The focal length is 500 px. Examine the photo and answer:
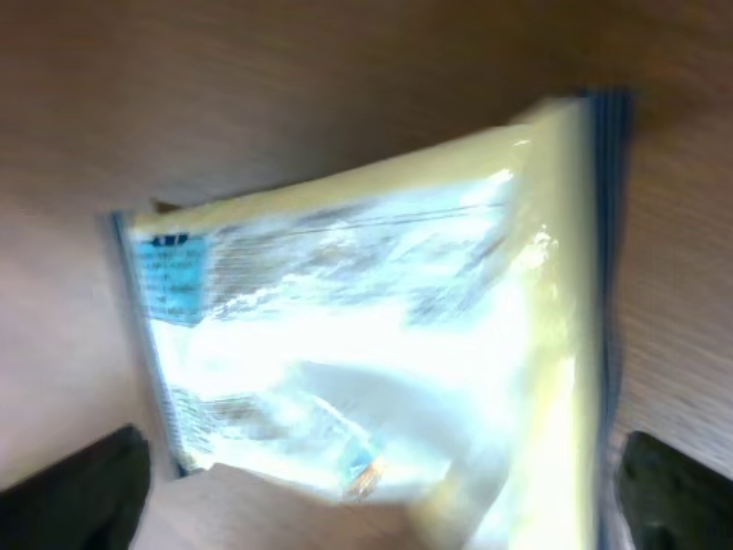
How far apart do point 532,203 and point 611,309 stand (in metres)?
0.041

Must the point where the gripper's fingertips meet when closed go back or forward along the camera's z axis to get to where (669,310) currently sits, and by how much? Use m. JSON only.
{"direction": "forward", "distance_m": 0.049}

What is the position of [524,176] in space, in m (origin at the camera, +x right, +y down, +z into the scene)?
(0.050, -0.031, 0.154)

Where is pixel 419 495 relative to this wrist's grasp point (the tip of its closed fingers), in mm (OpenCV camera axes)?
(20, 59, 114)

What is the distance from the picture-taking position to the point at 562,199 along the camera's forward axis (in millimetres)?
151

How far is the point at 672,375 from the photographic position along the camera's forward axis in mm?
148

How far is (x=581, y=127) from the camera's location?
0.471ft

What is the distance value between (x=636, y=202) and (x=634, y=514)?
8.9cm

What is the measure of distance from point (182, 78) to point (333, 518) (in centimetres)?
21.4

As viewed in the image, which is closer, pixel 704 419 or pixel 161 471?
pixel 704 419

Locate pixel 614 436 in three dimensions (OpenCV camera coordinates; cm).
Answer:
(8.3, 5.4, 16.2)

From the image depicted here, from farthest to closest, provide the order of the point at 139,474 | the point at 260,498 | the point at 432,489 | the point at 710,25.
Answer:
the point at 260,498
the point at 432,489
the point at 710,25
the point at 139,474

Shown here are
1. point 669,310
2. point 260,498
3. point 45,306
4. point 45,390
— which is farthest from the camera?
point 45,390

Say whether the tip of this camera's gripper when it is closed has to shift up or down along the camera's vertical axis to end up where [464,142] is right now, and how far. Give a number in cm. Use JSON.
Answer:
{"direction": "up", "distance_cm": 7.8}

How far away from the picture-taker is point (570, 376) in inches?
6.46

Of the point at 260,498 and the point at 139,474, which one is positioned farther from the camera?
the point at 260,498

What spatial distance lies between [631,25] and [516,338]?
10.0 cm

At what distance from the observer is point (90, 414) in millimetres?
328

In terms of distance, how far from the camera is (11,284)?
1.097 ft

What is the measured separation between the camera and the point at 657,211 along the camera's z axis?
13.9cm

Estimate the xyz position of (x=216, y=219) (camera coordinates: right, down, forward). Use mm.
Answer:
(-58, -22, 195)

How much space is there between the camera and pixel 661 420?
153 mm

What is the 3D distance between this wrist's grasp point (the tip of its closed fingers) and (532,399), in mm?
97

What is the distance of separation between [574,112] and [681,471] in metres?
0.105

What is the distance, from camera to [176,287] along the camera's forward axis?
0.211 meters

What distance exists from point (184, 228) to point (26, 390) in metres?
0.258
